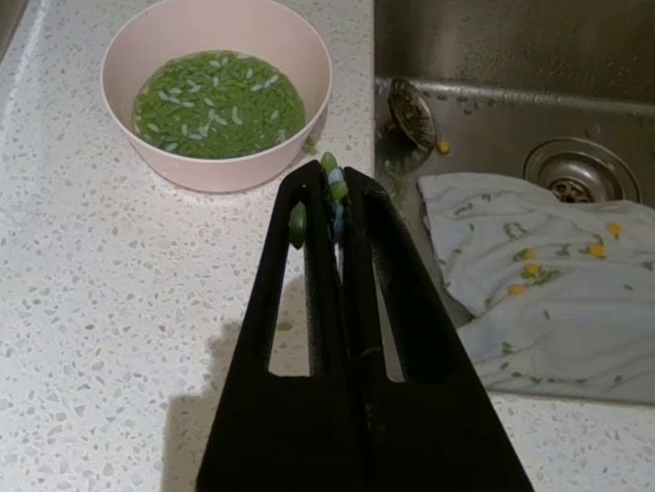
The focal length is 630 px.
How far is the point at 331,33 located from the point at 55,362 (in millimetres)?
262

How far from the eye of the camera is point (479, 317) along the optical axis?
550mm

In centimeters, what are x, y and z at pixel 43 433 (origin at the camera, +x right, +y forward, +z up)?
(-12.6, 27.4, -8.3)

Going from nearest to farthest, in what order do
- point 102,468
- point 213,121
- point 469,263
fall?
1. point 102,468
2. point 213,121
3. point 469,263

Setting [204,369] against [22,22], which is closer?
[204,369]

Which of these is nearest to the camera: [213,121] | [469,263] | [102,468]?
[102,468]

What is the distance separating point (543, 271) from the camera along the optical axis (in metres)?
0.576

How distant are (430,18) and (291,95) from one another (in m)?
0.298

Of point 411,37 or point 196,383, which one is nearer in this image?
point 196,383

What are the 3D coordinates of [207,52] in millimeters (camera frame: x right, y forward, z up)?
(-73, 375, 117)

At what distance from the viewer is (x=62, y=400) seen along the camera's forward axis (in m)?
0.282

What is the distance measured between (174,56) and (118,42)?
44 mm

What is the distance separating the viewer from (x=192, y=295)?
1.024ft

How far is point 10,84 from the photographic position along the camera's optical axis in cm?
36.2

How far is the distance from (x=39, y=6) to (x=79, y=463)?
0.290 m

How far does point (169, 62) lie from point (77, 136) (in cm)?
7.0

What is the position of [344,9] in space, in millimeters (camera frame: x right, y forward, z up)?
(10, 423, 159)

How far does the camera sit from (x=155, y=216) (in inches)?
13.04

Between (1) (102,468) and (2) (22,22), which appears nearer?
(1) (102,468)

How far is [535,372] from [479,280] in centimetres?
8.8

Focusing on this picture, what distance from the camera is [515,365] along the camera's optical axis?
534 millimetres

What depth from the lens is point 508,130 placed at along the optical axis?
663mm

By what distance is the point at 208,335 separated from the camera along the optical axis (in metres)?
0.303
